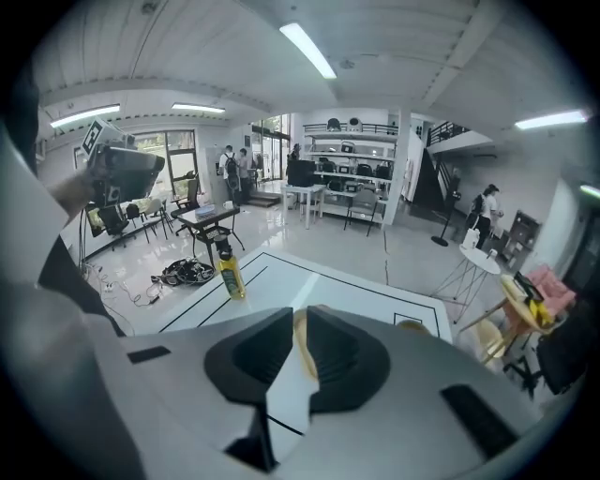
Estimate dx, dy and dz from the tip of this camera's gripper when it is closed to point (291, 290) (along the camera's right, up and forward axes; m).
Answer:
(-0.017, -0.120, 0.343)

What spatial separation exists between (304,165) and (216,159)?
3.391 meters

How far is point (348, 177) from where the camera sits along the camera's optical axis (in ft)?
9.953

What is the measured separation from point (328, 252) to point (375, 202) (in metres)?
1.385

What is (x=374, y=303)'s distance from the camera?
39.1cm

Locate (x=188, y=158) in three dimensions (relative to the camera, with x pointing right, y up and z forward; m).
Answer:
(-3.644, 2.633, 3.644)

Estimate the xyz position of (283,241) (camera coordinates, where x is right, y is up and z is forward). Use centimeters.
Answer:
(-25.4, -5.9, 239.3)

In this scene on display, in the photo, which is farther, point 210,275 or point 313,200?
point 313,200

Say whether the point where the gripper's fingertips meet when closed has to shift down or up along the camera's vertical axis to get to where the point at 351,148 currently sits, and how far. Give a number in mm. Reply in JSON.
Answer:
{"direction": "up", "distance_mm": 1927}

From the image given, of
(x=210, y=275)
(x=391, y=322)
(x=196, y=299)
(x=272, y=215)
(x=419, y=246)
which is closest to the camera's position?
(x=391, y=322)

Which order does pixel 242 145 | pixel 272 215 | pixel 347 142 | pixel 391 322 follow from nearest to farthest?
pixel 391 322
pixel 347 142
pixel 272 215
pixel 242 145

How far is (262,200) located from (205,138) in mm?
3025

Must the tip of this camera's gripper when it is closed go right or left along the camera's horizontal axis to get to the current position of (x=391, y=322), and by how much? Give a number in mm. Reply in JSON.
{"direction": "right", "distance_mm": 273}

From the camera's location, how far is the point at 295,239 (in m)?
2.444

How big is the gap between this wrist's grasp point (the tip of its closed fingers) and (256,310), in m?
0.336

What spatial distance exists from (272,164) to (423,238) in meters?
6.018

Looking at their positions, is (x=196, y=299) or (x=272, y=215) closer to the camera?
(x=196, y=299)

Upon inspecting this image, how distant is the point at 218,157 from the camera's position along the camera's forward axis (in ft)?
12.939

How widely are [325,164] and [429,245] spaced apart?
275.0 cm

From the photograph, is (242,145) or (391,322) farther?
(242,145)

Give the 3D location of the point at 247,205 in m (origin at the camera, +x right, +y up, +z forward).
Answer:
(-1.668, 1.044, 4.377)

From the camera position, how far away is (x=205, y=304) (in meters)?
0.376

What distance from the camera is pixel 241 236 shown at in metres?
2.548

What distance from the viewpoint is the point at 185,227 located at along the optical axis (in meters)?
2.619

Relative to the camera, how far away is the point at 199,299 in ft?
1.267

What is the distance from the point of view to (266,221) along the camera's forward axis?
3.152 meters

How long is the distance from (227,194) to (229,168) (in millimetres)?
1286
